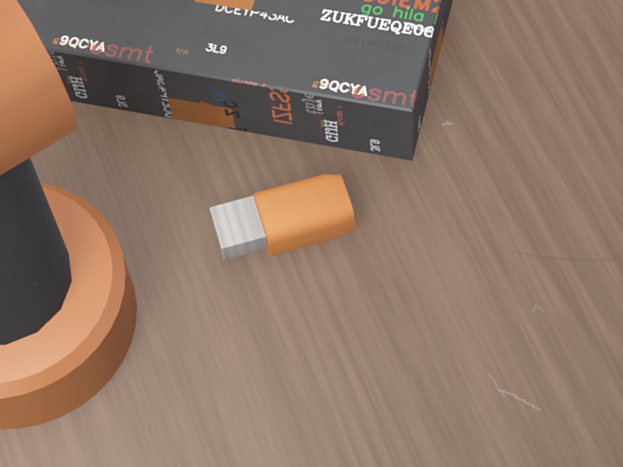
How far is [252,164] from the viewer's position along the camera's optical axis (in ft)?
1.979

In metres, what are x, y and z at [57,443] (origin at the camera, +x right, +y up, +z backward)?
(-0.093, -0.076, -0.548)

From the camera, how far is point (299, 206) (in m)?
0.571

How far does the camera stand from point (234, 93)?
58.8 centimetres

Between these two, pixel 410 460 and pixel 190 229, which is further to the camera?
pixel 190 229

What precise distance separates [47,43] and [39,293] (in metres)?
0.124

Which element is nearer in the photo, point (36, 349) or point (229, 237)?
point (36, 349)

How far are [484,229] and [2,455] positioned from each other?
0.657ft

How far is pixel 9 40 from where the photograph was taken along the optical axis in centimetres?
41.9

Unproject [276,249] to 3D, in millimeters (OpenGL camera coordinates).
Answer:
(-14, -6, -573)

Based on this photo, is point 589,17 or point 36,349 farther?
point 589,17

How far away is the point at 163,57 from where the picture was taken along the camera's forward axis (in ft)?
1.930

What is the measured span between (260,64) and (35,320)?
0.445ft

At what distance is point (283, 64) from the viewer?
58.3 centimetres

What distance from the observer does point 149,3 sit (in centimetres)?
60.2

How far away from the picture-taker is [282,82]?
22.78 inches

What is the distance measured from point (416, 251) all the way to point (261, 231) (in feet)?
0.199

